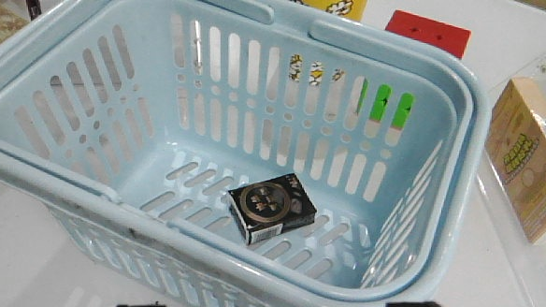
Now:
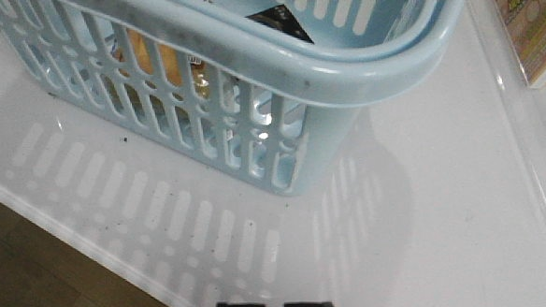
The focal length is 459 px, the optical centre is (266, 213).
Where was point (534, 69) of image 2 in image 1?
[534, 230]
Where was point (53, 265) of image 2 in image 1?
out of view
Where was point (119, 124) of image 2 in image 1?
[151, 287]
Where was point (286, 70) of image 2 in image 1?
out of view
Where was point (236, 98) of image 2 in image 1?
hidden
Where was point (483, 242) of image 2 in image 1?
out of view
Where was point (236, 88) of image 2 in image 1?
hidden
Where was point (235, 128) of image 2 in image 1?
out of view
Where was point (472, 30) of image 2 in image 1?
[473, 188]
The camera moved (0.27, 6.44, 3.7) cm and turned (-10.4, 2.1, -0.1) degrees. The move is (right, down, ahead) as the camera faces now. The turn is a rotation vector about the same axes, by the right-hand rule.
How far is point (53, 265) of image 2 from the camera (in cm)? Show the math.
Match in image 1: out of view, so can't triangulate
Depth ≈ 111.7 cm
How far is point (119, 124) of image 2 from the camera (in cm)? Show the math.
Match in image 1: (151, 287)
Lens distortion: small
With the camera's turn undone = (151, 287) rotated by (10.4, -2.1, 0.1) degrees = (134, 203)
Disparity in y = 203 - 124 = 79 px
Pixels from centre = 203 - 213 = -10 px
Depth = (focal length × move down - pixels from centre × move ahead) / disparity = (459 × 6.44 - (-10) × 3.7) / 79 = (2955.96 - (-37)) / 79 = 2992.96 / 79 = 37.9 cm
